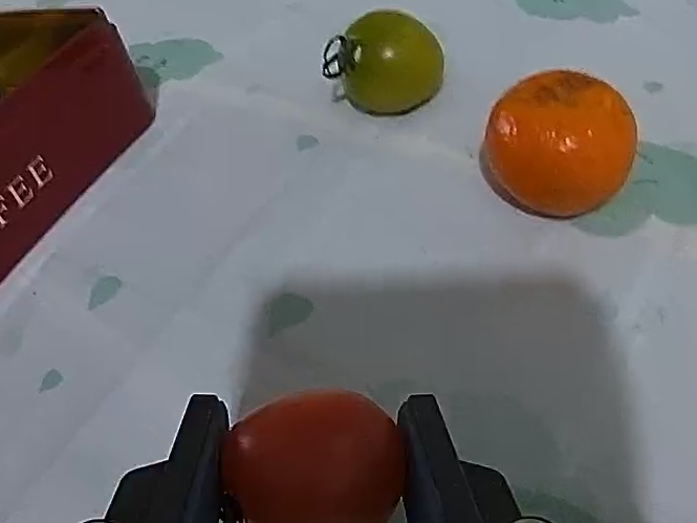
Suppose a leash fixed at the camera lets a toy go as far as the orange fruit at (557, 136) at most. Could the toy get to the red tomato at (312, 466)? Yes.
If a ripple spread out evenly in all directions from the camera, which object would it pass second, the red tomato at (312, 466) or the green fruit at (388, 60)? The green fruit.
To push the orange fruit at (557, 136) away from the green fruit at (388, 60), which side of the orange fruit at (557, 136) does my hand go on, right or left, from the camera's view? Left.
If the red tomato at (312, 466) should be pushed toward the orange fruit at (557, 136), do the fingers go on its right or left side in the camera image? Left.
